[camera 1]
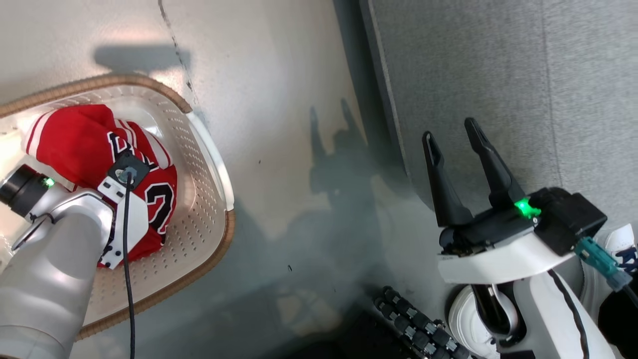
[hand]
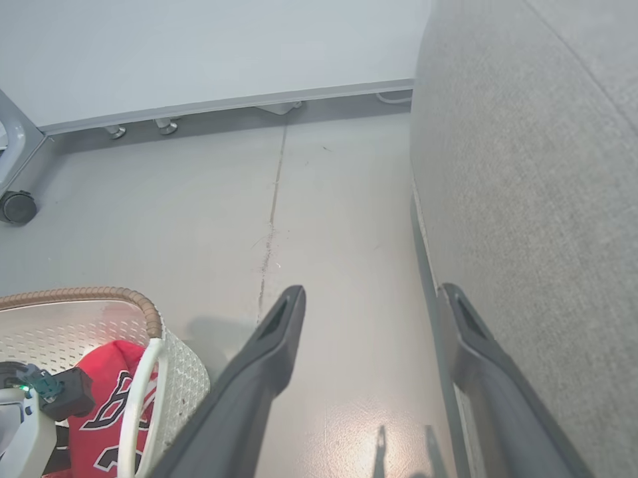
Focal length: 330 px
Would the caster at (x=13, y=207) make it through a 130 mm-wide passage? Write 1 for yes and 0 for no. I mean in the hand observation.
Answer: 1
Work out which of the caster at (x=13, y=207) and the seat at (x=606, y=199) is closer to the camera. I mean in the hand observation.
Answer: The seat
